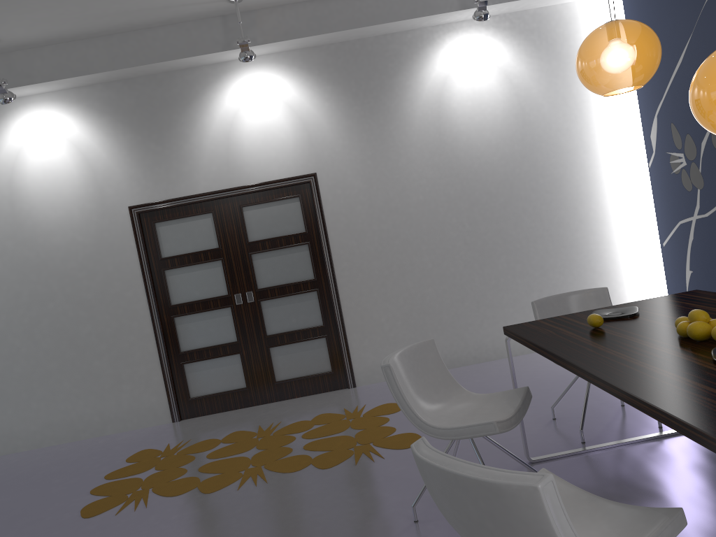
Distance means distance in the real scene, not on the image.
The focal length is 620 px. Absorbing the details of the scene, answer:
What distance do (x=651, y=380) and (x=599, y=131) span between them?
14.3 ft

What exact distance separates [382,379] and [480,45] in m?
3.27

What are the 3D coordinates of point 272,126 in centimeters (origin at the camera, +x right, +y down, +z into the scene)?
(-79, -132, 574)

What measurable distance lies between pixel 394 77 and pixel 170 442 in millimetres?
3803

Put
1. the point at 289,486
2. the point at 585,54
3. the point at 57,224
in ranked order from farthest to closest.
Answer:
1. the point at 57,224
2. the point at 289,486
3. the point at 585,54

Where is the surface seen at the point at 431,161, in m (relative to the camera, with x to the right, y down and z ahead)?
(0.69, -1.01, 5.82)

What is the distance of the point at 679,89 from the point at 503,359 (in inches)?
109

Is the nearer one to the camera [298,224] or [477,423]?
[477,423]

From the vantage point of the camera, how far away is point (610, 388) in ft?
7.00

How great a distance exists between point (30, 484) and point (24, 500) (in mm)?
393

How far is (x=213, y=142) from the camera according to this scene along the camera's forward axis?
18.8 ft

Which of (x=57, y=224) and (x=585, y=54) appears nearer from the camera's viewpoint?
(x=585, y=54)

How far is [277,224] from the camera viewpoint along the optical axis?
5824 millimetres

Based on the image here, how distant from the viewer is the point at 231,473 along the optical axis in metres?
4.19

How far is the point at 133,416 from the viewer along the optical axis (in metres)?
5.82

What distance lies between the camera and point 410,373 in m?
3.20

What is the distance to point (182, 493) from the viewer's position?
157 inches

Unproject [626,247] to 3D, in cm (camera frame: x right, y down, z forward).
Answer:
(257, -20, 594)

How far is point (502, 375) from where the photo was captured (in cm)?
536

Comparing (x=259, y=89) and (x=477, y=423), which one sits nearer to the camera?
(x=477, y=423)

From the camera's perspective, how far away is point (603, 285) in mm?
5953

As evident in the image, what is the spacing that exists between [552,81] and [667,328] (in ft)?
12.2

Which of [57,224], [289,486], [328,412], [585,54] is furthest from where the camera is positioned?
[57,224]
